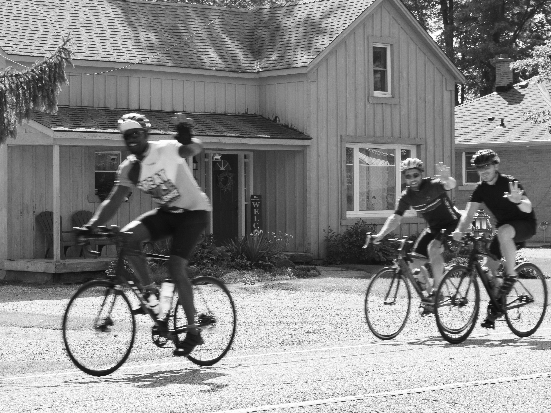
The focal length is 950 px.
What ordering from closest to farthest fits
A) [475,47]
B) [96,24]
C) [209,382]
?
[209,382]
[96,24]
[475,47]

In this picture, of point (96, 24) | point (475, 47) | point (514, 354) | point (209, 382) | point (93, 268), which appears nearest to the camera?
point (209, 382)

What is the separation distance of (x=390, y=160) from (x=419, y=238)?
41.4ft

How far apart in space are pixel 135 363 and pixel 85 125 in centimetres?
1043

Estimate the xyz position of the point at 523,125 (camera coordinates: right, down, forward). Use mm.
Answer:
(8509, -2780, 32586)

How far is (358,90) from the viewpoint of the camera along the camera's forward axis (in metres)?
21.7

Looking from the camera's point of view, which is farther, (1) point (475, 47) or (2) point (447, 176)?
(1) point (475, 47)

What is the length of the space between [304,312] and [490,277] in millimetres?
3889

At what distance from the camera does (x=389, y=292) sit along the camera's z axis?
9736mm

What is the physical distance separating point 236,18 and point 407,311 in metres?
16.0

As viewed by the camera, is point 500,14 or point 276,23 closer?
point 276,23

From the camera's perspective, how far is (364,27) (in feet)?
71.9

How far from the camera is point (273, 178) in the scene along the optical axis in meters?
21.8

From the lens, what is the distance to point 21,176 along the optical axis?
62.3 ft

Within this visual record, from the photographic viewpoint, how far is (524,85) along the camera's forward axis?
119ft

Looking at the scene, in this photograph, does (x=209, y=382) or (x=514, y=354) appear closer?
(x=209, y=382)

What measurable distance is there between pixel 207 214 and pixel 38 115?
37.4 ft

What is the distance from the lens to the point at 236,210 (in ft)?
72.3

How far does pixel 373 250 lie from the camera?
20.9 m

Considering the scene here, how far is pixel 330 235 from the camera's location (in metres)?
21.2

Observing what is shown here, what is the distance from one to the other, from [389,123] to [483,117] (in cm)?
1365

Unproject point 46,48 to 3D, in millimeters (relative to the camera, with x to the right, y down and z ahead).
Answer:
(-4676, -3230, 19512)

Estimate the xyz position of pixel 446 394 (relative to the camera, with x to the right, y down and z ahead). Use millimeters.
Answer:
(1232, 1351, 6829)
